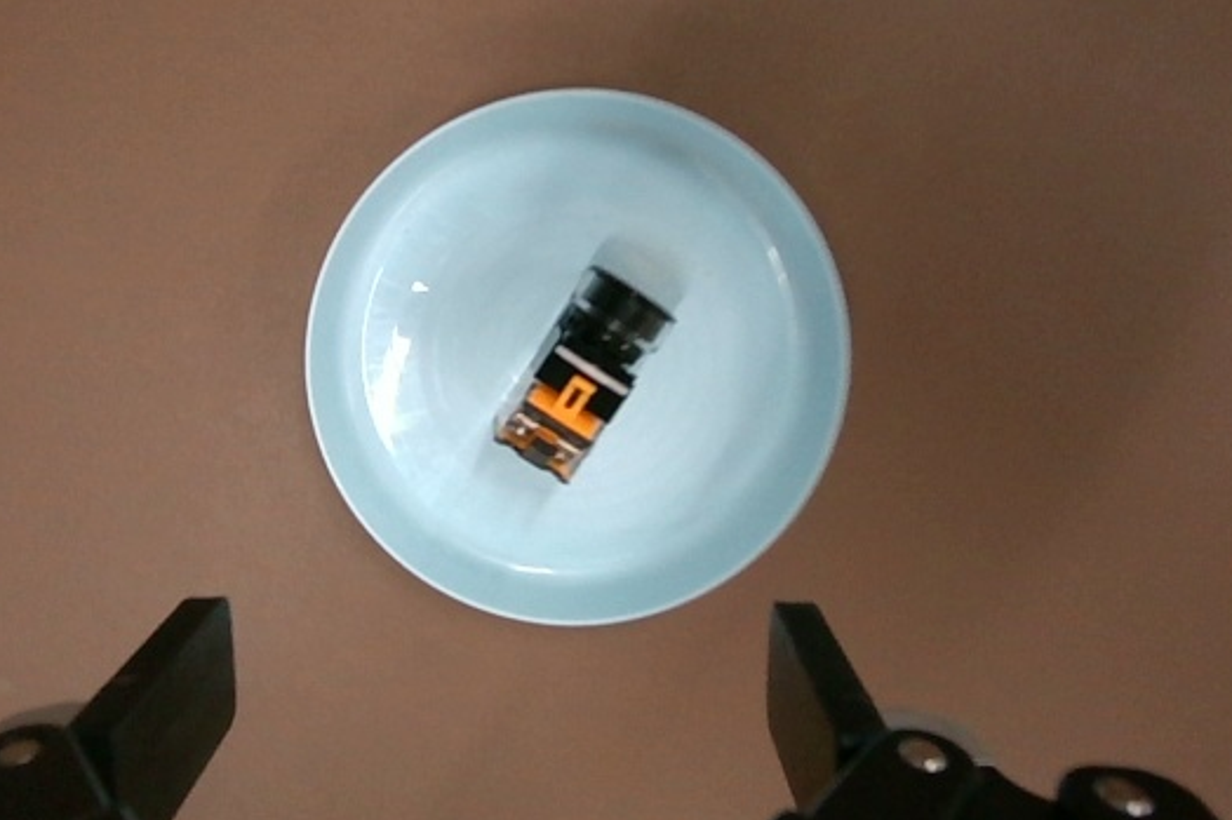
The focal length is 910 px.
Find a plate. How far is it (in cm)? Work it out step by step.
Position in the image: (438, 278)
Edge pixels: (306, 358), (847, 358)
Span in the image = 847 - 306 = 541 px
Real span ≈ 18.6 cm
Depth = focal length × real span / span in the image = 910 × 18.6 / 541 = 31.3 cm
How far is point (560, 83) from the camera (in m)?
0.318
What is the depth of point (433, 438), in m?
0.324
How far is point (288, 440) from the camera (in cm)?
32.8
